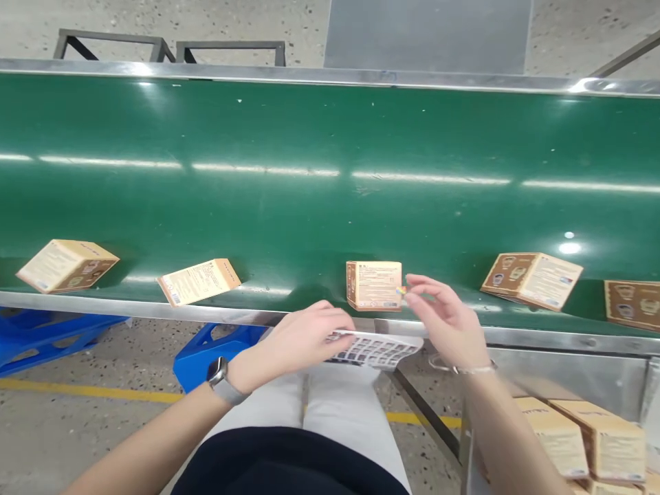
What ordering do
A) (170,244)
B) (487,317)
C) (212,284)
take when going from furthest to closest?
(487,317), (170,244), (212,284)

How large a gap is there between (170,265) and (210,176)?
0.25 metres

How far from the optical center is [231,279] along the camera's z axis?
357 millimetres

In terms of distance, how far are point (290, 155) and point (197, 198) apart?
0.22 m

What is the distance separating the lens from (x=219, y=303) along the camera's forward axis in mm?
393

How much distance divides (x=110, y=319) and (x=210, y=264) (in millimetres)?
1360

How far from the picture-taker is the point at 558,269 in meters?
0.41

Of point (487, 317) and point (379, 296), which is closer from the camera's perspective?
point (379, 296)

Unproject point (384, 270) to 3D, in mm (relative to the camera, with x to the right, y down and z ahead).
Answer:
(84, 49, 363)

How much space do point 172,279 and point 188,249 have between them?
0.10m

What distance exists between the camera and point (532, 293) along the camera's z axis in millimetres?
396

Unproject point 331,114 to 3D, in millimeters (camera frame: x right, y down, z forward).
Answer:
(2, -350, 439)

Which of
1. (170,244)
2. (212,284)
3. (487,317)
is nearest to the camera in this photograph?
(212,284)

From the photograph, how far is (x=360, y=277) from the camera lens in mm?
358

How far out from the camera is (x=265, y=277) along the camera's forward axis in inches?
15.90

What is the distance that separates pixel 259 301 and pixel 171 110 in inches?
21.57

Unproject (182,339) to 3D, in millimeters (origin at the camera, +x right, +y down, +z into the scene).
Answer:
(-815, 675, 1072)

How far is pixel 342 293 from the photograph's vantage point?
42.6 centimetres

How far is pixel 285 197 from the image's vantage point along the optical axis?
0.42 m

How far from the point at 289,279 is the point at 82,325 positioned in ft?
4.80

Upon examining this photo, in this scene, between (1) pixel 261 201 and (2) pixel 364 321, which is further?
(2) pixel 364 321

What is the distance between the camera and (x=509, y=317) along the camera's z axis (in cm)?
46.6

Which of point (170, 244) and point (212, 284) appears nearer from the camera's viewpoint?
point (212, 284)
